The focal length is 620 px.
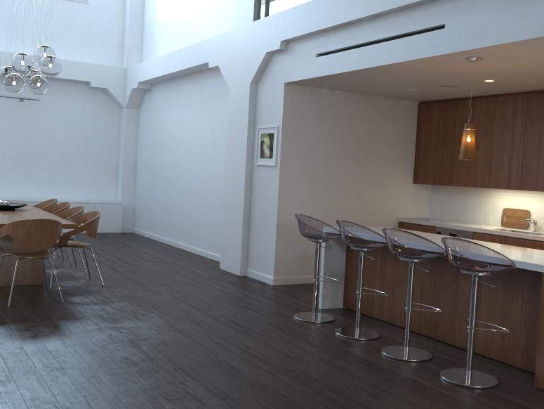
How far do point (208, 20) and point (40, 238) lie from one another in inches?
210

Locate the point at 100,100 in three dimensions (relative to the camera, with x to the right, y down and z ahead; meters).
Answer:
(-3.51, -2.13, 12.62)

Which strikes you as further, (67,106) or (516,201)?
(67,106)

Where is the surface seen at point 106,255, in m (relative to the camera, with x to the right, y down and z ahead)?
(-2.53, 0.78, 9.46)

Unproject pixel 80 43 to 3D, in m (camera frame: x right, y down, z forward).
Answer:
(-3.83, -3.22, 12.34)

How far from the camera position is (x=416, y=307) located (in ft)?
18.8

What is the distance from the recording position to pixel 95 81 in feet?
40.2

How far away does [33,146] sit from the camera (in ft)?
39.4

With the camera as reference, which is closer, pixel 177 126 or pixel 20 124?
pixel 177 126

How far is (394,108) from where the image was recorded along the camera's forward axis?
8589mm

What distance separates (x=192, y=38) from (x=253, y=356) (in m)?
7.14

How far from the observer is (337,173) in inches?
321

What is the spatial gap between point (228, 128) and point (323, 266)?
2992 mm

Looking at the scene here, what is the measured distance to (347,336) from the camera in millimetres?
5424

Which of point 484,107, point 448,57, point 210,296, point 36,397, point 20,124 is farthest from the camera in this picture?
point 20,124

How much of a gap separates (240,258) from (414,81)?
3176mm

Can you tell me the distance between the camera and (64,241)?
685 centimetres

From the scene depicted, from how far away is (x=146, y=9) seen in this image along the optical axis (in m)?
12.5

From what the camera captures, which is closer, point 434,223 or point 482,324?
point 482,324

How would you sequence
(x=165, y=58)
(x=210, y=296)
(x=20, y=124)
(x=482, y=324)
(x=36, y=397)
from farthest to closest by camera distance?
(x=20, y=124), (x=165, y=58), (x=210, y=296), (x=482, y=324), (x=36, y=397)

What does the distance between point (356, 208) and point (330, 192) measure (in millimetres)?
495

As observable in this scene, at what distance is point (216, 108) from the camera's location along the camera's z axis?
31.8 ft

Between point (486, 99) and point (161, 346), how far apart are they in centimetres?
520
